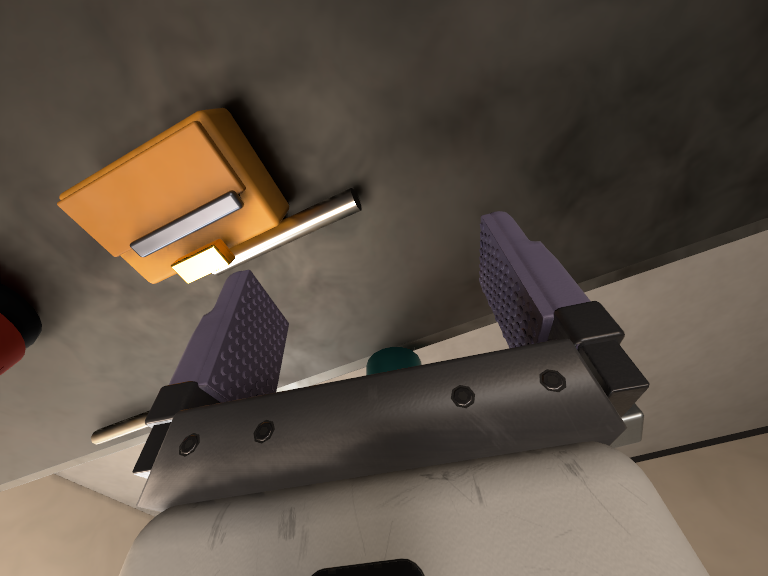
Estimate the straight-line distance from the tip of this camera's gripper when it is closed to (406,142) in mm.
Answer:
170

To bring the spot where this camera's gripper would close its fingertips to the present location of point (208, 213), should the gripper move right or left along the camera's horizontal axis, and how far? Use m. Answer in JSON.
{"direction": "left", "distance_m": 0.124}

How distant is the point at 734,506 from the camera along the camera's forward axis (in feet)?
6.660

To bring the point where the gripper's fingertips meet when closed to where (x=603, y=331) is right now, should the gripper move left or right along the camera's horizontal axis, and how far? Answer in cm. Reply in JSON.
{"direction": "right", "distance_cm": 5.6}

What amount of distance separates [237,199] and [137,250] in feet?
0.312

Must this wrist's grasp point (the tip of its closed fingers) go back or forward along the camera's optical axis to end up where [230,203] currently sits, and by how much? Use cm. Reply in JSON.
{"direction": "forward", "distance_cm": 8.3}

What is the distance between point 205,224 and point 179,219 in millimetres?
18

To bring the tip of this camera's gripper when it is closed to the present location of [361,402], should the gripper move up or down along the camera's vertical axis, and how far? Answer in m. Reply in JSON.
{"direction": "down", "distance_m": 0.030}

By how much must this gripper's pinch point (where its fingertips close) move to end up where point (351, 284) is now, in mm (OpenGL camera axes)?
(-31, -1, -197)

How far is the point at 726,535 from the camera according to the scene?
1952 mm

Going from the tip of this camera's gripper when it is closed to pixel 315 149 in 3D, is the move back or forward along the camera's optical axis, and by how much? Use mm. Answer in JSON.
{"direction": "forward", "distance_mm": 120}

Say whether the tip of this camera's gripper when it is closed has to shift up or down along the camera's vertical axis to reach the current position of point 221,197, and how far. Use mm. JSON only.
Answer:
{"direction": "up", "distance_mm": 60}

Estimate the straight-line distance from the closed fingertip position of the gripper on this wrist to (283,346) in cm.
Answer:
5.3

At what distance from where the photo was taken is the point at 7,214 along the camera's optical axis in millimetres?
271

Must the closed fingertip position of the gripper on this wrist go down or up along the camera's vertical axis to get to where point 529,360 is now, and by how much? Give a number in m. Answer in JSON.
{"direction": "down", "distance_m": 0.021}

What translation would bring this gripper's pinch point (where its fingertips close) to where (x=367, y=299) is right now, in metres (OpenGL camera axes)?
(-0.014, -0.019, -0.210)

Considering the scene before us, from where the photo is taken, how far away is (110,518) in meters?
2.326

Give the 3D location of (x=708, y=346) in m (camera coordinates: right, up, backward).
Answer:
(1.836, -0.331, -1.668)

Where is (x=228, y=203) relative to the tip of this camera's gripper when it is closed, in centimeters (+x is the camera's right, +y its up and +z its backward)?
(-10.8, 5.6, -8.3)
